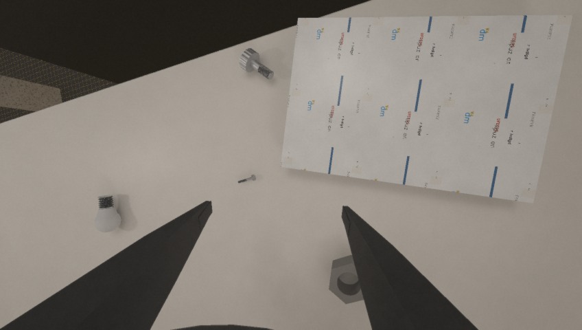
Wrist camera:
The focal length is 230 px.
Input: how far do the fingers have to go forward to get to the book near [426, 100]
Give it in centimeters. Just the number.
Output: 7.8
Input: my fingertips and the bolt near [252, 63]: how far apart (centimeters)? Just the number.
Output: 17.6
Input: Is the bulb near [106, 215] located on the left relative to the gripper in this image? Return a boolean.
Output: true
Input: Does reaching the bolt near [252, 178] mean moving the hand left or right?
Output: left
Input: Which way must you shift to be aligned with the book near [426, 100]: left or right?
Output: right
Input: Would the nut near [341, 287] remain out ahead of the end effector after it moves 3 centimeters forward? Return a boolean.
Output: true
